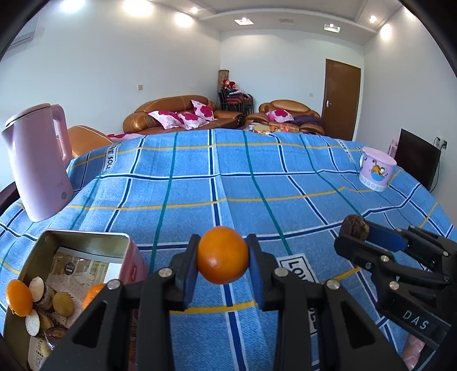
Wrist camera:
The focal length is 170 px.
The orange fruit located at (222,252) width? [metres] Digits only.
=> 0.031
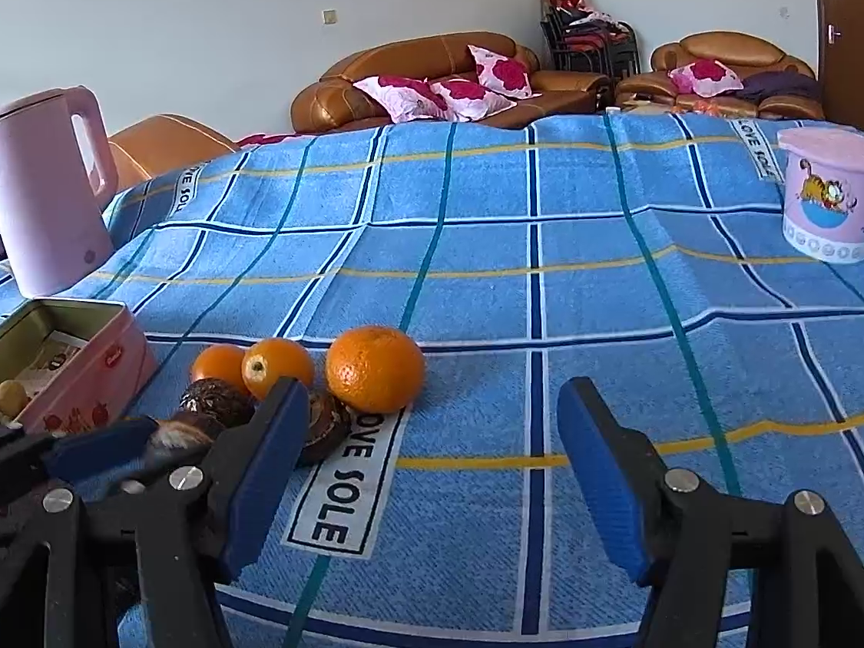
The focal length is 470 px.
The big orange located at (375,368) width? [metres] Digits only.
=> 0.046
